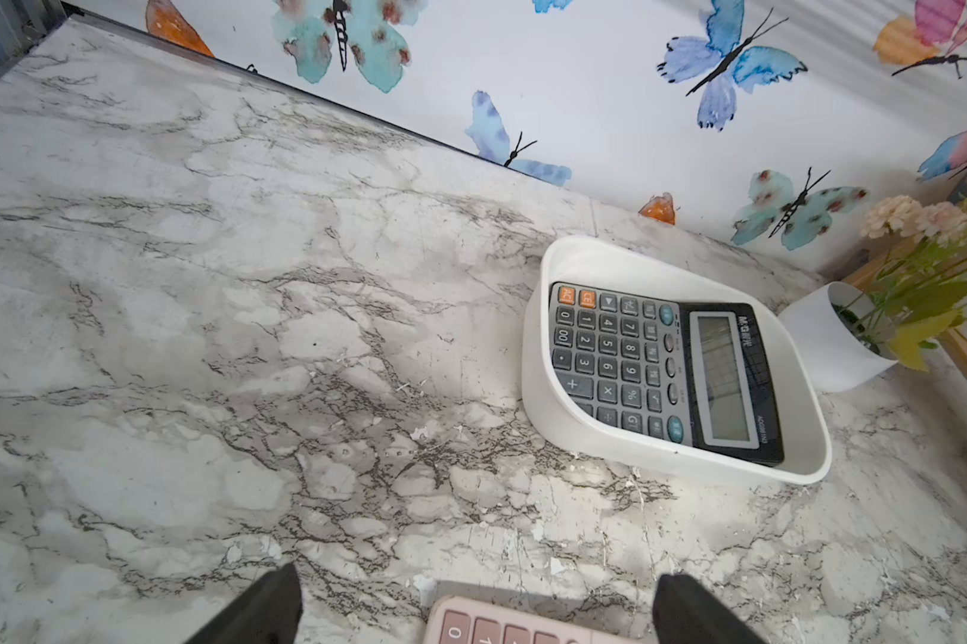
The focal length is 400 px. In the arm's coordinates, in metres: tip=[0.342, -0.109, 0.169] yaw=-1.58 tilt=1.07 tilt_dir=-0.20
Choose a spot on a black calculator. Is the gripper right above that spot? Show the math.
Black calculator: at (659, 366)
Going straight down, the gripper lands at: (382, 619)
Gap right in the picture ≈ 0.194 m
Gap up in the picture ≈ 0.163 m
Picture right, in the arm's axes = (cos(yaw), sin(yaw)) = (cos(-1.58), sin(-1.58)) = (-0.009, -1.000)
Picture up, in the arm's axes = (-sin(yaw), cos(yaw)) = (1.000, -0.009)
Move = gap right · picture right + gap up · picture up = 0.194 · (-0.009, -1.000) + 0.163 · (1.000, -0.009) = (0.161, -0.195) m
Target = tip + move = (0.342, -0.109) + (0.161, -0.195) = (0.503, -0.304) m
Distance to move = √(0.161² + (-0.195)²) = 0.253 m
Lined up (within 0.02 m)? 0.253 ≥ 0.02, so no
